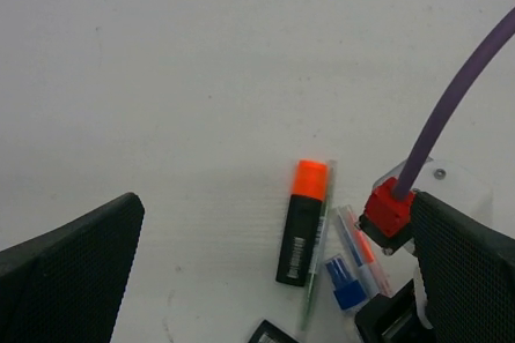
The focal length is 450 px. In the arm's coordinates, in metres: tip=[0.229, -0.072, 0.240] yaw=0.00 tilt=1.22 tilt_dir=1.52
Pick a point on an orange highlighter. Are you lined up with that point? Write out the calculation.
Orange highlighter: at (306, 224)
Where the gripper would land, going straight down: (243, 287)
Gap right in the picture ≈ 0.049 m
Gap up in the picture ≈ 0.049 m
Picture right, in the arm's axes = (cos(yaw), sin(yaw)) = (cos(0.00), sin(0.00)) = (1.000, 0.000)
Picture up, in the arm's axes = (-sin(yaw), cos(yaw)) = (0.000, 1.000)
Move = gap right × picture right + gap up × picture up = 0.049 × (1.000, 0.000) + 0.049 × (0.000, 1.000) = (0.049, 0.049) m
Target = tip + move = (0.229, -0.072) + (0.049, 0.049) = (0.278, -0.023) m
Distance to move = √(0.049² + 0.049²) = 0.069 m
Lined up (within 0.02 m)? 0.069 ≥ 0.02, so no
